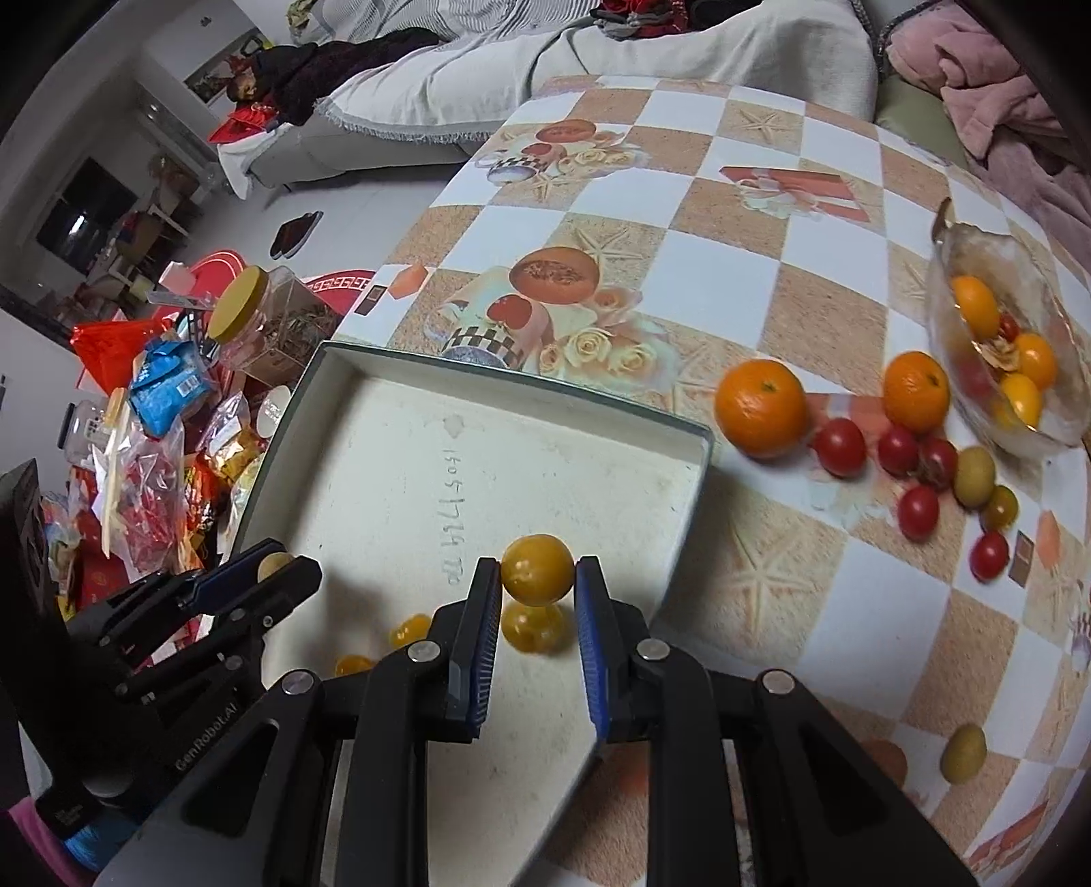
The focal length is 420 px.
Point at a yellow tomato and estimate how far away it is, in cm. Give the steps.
Location: (536, 565)
Opposite edges: (534, 535), (540, 605)
Size in pixels = √((540 - 534)² + (605 - 535)²) = 70 px
Physical size ≈ 2.1 cm
Depth = focal length × physical size / size in pixels = 420 × 2.1 / 70 = 12.6 cm
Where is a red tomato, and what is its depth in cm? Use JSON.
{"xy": [839, 445], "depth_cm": 13.2}
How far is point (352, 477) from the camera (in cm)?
21.4
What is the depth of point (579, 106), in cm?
27.1
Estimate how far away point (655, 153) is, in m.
0.23
